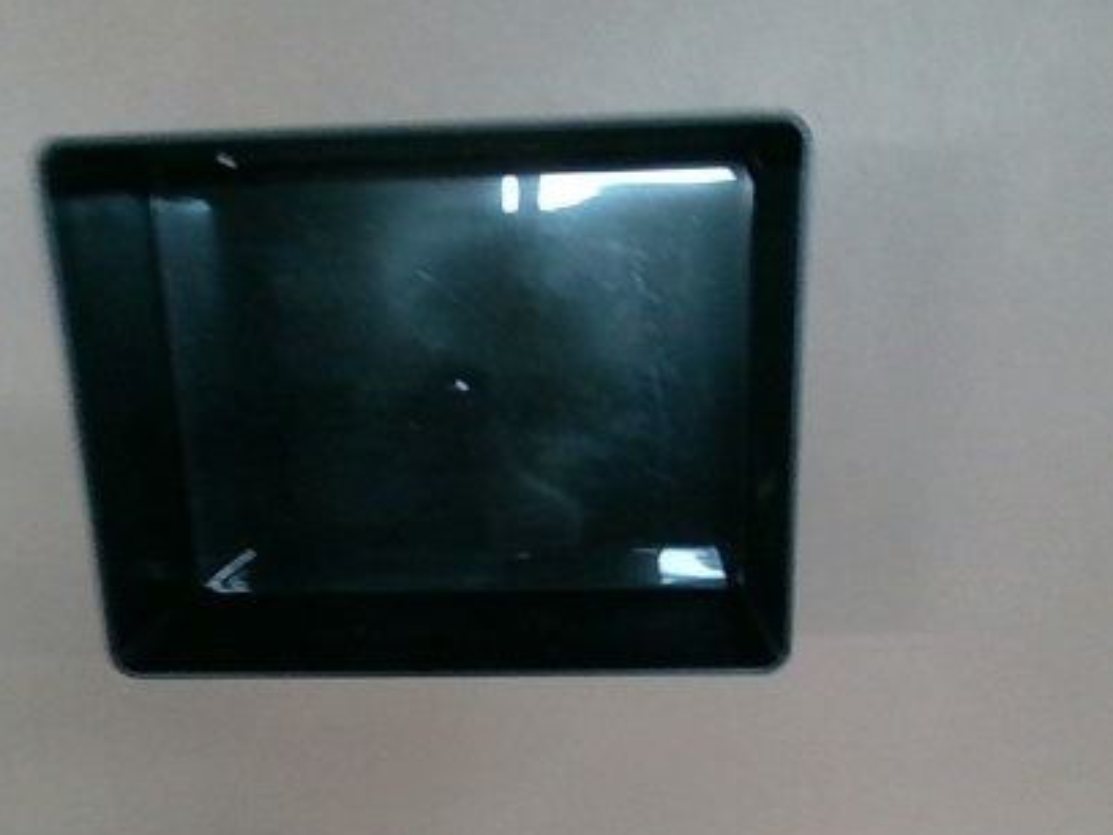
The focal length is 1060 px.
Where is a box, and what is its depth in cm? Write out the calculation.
Pixel: (418, 642)
Edge pixels: (77, 414), (796, 392)
Apparent size = sqrt((796 - 77)^2 + (414 - 392)^2) = 719 px
Real size: about 33.5 cm
Depth = focal length * real size / apparent size = 1060 * 33.5 / 719 = 49.4 cm
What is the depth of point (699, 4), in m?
0.491
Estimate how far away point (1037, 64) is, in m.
0.490
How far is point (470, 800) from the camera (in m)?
0.626
